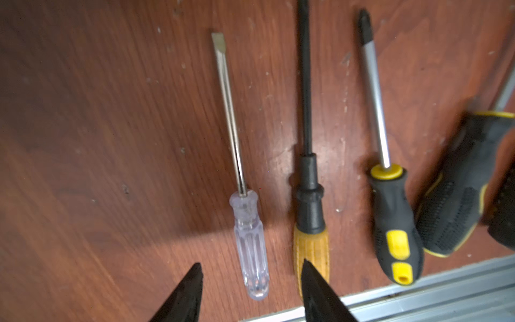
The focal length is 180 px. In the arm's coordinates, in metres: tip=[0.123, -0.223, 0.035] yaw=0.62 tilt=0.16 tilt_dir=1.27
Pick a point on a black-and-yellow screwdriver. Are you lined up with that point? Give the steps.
Black-and-yellow screwdriver: pixel (393, 223)
Spot straight below the gripper: (251, 241)
Error right in the image ≈ 0.084 m
Error up in the image ≈ 0.013 m
Image right, in the arm's axes = (cos(yaw), sin(yaw)) = (cos(0.62), sin(0.62)) = (0.814, 0.581)
Image up, in the arm's axes = (-sin(yaw), cos(yaw)) = (-0.581, 0.814)
Move = error right × image right + error up × image up = 0.084 × (0.814, 0.581) + 0.013 × (-0.581, 0.814) = (0.061, 0.059) m
Goal = tip + move = (0.123, -0.223) + (0.061, 0.059) = (0.184, -0.164) m
Distance to move = √(0.061² + 0.059²) = 0.085 m
Lined up (within 0.02 m)? 0.085 ≥ 0.02, so no
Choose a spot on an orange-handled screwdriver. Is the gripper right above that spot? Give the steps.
Orange-handled screwdriver: pixel (310, 244)
Spot straight below the gripper: (251, 241)
Error right in the image ≈ 0.033 m
Error up in the image ≈ 0.002 m
Image right, in the arm's axes = (cos(yaw), sin(yaw)) = (cos(0.62), sin(0.62)) = (0.814, 0.581)
Image up, in the arm's axes = (-sin(yaw), cos(yaw)) = (-0.581, 0.814)
Move = error right × image right + error up × image up = 0.033 × (0.814, 0.581) + 0.002 × (-0.581, 0.814) = (0.026, 0.021) m
Goal = tip + move = (0.123, -0.223) + (0.026, 0.021) = (0.149, -0.202) m
Distance to move = √(0.026² + 0.021²) = 0.033 m
Lined up (within 0.02 m)? 0.033 ≥ 0.02, so no
